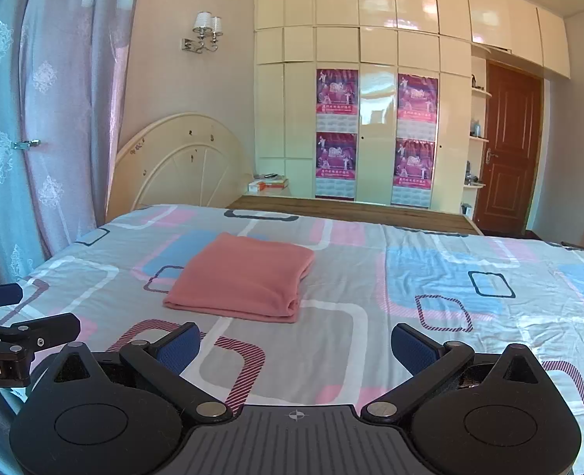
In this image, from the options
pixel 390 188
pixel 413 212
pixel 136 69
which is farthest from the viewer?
pixel 390 188

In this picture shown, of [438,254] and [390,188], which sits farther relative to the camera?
[390,188]

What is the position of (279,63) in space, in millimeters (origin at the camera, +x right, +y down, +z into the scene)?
(-131, -1717, 2490)

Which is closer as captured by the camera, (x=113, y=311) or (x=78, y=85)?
(x=113, y=311)

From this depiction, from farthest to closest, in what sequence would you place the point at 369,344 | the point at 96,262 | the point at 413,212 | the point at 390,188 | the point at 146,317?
the point at 390,188 > the point at 413,212 > the point at 96,262 > the point at 146,317 > the point at 369,344

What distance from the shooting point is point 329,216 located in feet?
6.880

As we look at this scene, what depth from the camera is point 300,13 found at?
221.5 centimetres

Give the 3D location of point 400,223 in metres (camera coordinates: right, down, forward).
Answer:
(0.777, -0.107, 1.976)

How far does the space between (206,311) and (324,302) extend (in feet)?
0.720

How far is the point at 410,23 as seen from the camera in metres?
2.035

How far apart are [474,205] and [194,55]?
3.196 m

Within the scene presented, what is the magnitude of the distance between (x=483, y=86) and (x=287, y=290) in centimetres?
328.0

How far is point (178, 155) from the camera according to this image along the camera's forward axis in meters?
1.594

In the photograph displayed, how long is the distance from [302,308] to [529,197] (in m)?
3.671

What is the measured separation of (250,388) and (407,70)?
285.3cm

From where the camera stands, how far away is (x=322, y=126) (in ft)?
8.778

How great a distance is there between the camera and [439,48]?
2069 mm

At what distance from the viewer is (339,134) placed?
267.0 cm

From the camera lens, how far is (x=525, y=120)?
92.31 inches

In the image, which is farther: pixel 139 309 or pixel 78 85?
pixel 78 85

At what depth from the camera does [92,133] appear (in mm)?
783

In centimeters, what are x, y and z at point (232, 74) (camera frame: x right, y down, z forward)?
(-51.4, -141.3, 218.3)

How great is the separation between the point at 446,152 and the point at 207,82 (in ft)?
7.305
